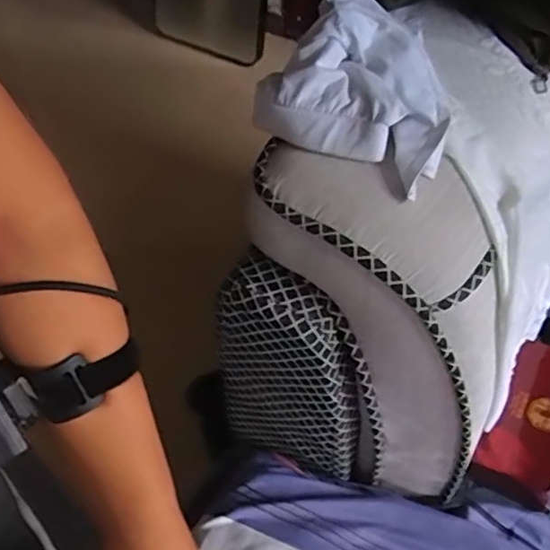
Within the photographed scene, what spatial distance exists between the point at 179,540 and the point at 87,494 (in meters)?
0.067

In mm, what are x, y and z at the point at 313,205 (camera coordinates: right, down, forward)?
(37, -67, 583)

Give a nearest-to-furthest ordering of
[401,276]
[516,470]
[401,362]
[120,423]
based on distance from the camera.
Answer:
[120,423], [401,276], [401,362], [516,470]

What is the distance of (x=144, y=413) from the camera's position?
38.8 cm

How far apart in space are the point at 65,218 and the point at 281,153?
30.3 centimetres

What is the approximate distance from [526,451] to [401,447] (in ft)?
0.528

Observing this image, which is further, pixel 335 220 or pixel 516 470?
pixel 516 470

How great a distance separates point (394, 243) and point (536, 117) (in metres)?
0.311

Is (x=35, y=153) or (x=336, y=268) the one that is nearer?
(x=35, y=153)

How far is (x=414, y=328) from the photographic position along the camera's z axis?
599mm

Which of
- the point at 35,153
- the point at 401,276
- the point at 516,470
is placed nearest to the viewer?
the point at 35,153

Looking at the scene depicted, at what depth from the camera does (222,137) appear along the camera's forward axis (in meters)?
2.190

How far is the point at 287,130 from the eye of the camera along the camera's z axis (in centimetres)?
59.9

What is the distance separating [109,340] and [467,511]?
1.965ft

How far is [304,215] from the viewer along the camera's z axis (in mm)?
583

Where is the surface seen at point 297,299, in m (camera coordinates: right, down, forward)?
(0.024, 0.026, 0.648)

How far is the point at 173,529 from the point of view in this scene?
1.310ft

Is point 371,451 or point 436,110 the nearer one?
point 436,110

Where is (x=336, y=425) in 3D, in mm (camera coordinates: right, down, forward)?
(76, 184, 750)

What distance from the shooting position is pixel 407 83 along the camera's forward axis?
609mm

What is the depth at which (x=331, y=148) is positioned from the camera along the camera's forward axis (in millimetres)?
594

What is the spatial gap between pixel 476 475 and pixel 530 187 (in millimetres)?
411

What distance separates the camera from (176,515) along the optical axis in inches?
15.86
